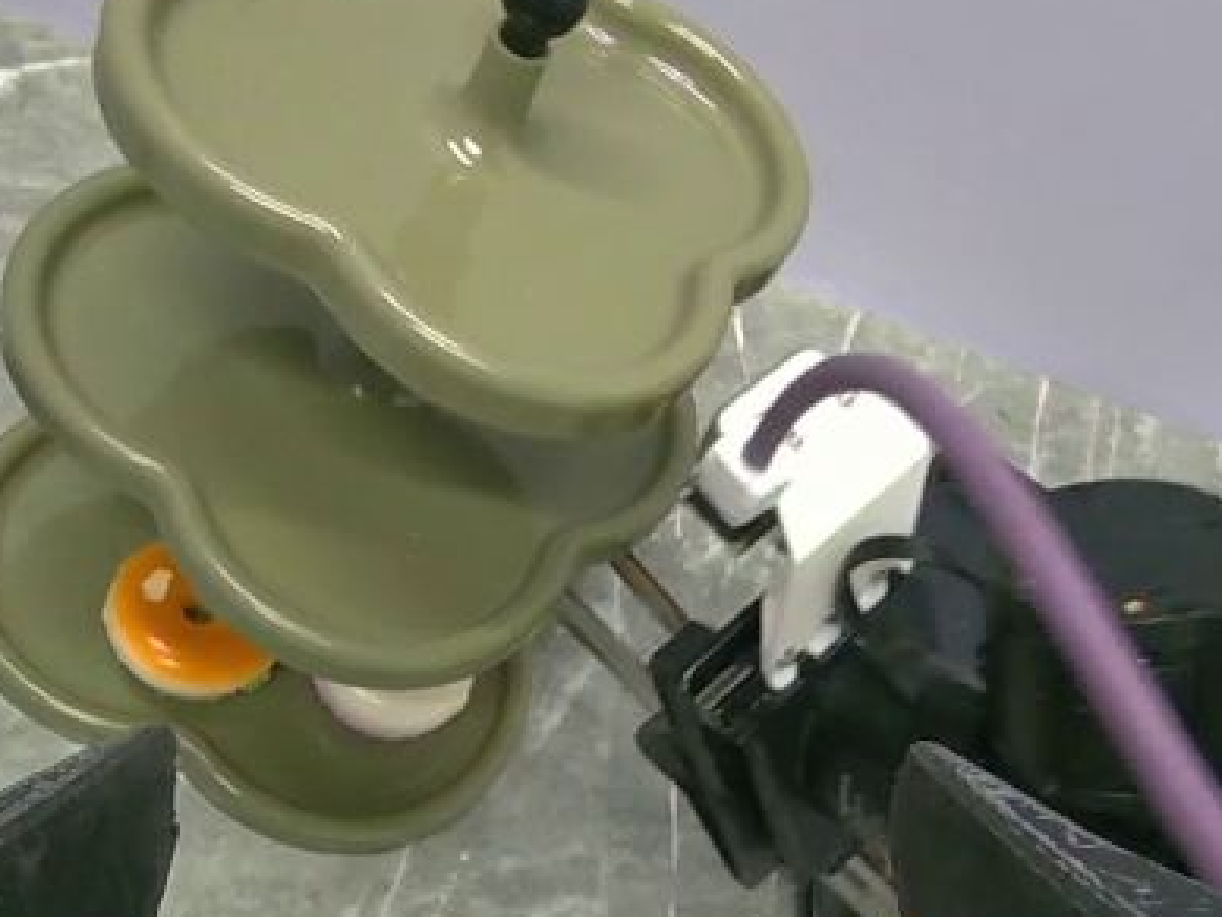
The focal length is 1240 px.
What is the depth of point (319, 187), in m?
0.305
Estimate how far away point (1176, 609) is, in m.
0.237
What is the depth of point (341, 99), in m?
0.327
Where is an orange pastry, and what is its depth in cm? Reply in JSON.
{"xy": [165, 638], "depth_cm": 48.0}
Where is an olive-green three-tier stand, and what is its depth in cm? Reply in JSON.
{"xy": [376, 332], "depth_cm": 29.3}
